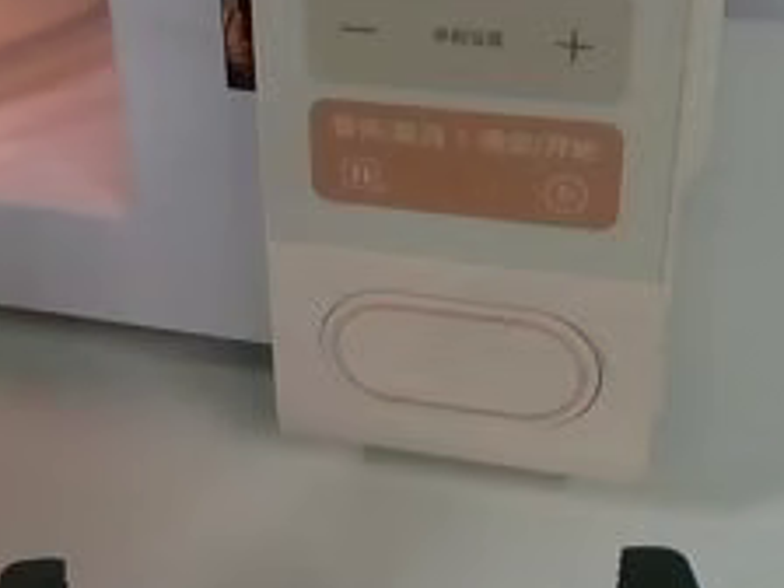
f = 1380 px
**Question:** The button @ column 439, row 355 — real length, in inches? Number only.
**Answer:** 2.2

